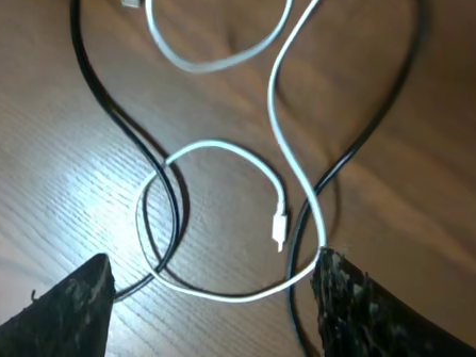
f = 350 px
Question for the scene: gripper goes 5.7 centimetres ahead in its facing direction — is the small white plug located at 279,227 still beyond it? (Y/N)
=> Y.
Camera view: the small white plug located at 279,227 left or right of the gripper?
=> Right, I think.
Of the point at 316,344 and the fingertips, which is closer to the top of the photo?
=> The fingertips are nearer the top of the photo than the point at 316,344.
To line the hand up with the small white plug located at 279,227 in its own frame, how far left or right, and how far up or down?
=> The gripper should go 4.6 centimetres to the right and 5.9 centimetres down.
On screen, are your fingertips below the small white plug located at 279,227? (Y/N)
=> Y.
